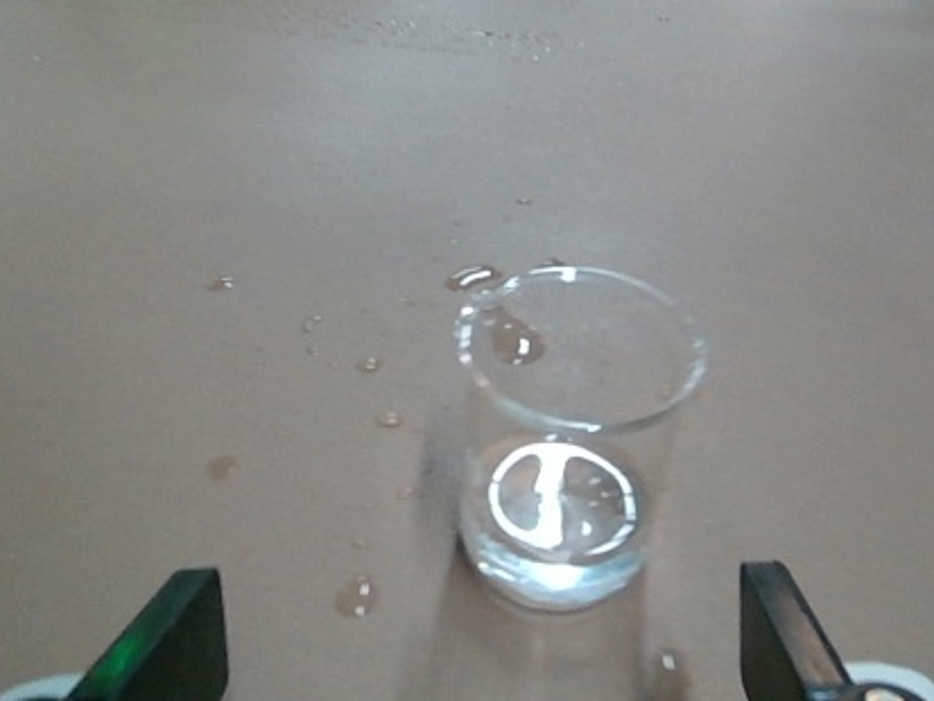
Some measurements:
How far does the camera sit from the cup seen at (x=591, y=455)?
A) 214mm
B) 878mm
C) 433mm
A) 214mm
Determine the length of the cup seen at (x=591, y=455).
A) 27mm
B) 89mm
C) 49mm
B) 89mm
